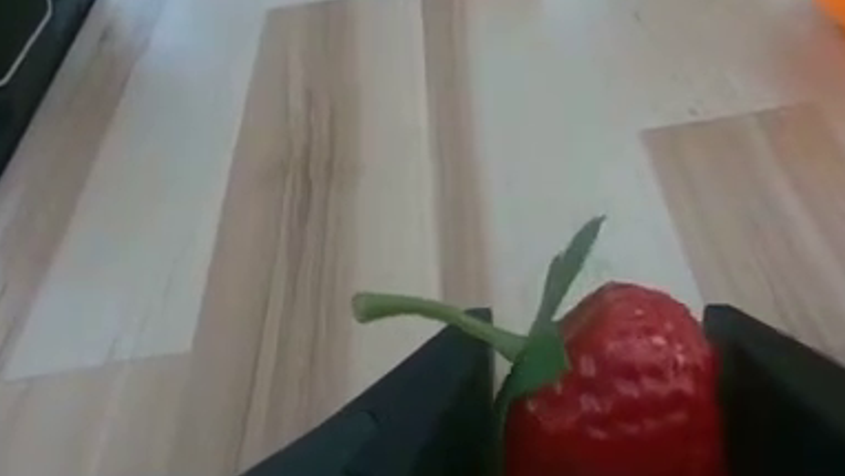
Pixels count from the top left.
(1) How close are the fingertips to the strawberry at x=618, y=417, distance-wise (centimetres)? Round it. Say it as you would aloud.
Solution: Three centimetres
